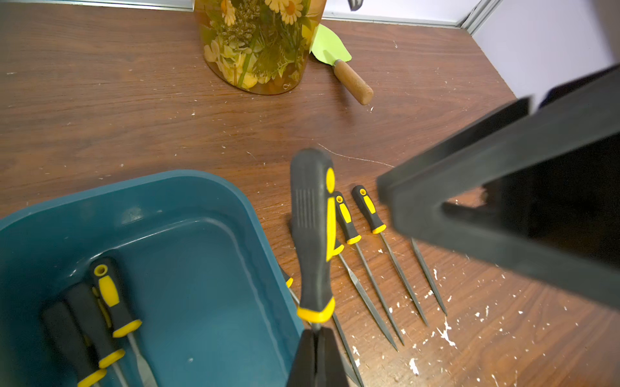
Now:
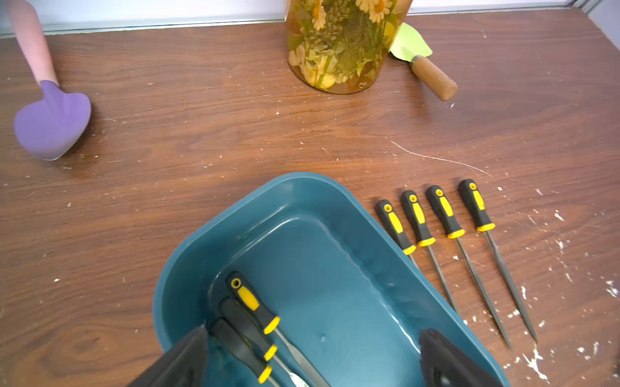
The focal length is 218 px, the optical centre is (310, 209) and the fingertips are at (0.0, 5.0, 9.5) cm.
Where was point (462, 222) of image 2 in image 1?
[383, 217]
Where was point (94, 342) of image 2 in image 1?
out of view
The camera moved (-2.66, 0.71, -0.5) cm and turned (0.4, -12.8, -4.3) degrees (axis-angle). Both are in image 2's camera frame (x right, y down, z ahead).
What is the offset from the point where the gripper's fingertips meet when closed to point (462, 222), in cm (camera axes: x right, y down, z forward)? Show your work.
In image 1: (383, 217)
Lens distortion: small
Without the rotation = (383, 217) rotated by (-0.4, 12.8, 4.3) degrees = (442, 228)
Disparity in x = 442 - 462 = -20 px
Pixels from centre = 442 - 310 = 132 px
Depth = (focal length * move right - pixels from centre * move ahead) / disparity = (218 * (-2.66) - 132 * (-0.5)) / (-20) = (-579.88 - (-66)) / (-20) = -513.88 / (-20) = 25.7 cm
Right of the camera ≈ 18.0 cm
Down from the camera ≈ 1.4 cm
From the fingertips = (right, down, depth) - fingertips = (18.0, 1.4, 25.7) - (0.0, 5.0, 9.5) = (18.0, -3.6, 16.2) cm
If I closed now, would that point be between the fingertips? no
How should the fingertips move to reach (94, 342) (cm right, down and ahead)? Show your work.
In image 1: out of view, so can't triangulate
Estimated depth ≈ 18.5 cm
Right of the camera ≈ -18.5 cm
Down from the camera ≈ 10.6 cm
From the fingertips = (right, down, depth) - fingertips = (-18.5, 10.6, 18.5) - (0.0, 5.0, 9.5) = (-18.5, 5.6, 9.0) cm
If I closed now, would that point be between the fingertips? no
